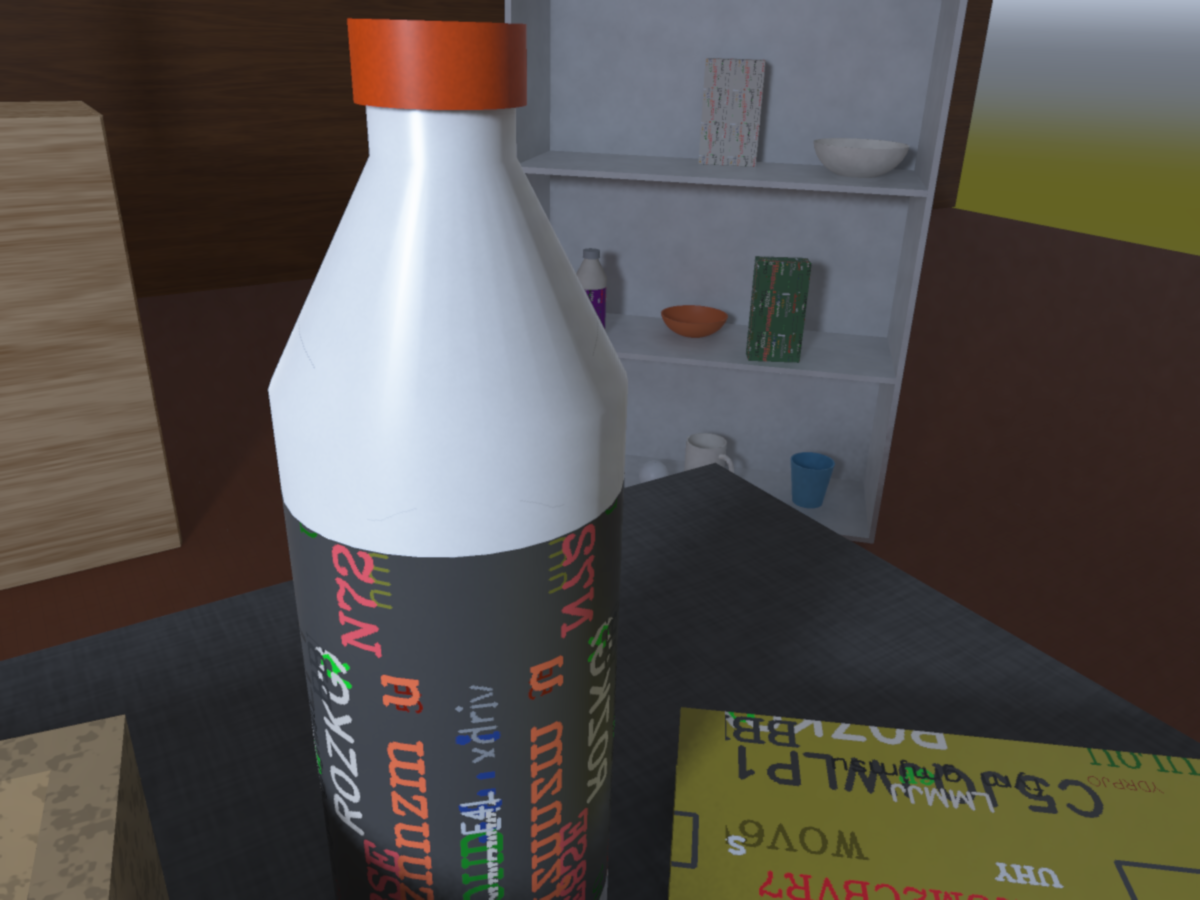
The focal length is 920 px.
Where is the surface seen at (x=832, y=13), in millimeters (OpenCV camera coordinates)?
(383, -718, 1517)

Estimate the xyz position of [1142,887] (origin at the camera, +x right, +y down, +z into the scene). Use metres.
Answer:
(0.132, 0.106, 0.224)

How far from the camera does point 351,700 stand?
179mm

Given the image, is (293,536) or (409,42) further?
(293,536)

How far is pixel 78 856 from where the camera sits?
16.3cm

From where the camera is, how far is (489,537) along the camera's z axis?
0.161 metres

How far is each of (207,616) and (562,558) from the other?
0.783ft

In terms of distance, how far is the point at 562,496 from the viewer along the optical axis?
0.542ft

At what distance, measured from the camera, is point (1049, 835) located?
0.781 ft

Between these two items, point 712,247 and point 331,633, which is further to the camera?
point 712,247

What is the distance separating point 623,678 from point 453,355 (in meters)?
0.203

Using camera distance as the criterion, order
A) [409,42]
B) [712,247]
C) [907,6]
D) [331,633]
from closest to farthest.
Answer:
[409,42], [331,633], [907,6], [712,247]

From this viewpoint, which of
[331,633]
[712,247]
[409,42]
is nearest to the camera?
[409,42]

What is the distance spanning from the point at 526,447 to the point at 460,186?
0.148 feet

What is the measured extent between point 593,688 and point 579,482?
2.00 inches

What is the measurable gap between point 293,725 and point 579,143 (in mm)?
1533

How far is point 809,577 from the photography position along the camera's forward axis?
15.45 inches

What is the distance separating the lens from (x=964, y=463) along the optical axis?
1.949 m

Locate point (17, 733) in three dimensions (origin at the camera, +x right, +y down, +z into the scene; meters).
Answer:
(-0.187, 0.091, 0.295)

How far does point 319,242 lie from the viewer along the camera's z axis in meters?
3.165

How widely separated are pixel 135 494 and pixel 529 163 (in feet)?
2.748

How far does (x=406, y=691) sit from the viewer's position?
0.568ft
